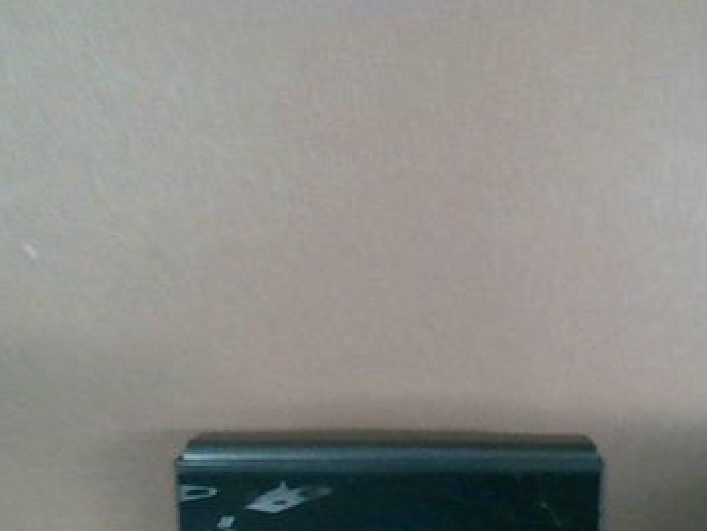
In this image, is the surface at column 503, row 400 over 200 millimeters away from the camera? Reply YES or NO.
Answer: NO
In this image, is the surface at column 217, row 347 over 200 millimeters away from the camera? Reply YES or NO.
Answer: NO
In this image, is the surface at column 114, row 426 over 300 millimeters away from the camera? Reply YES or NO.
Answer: NO
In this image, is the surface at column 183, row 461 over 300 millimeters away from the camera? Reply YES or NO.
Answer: NO
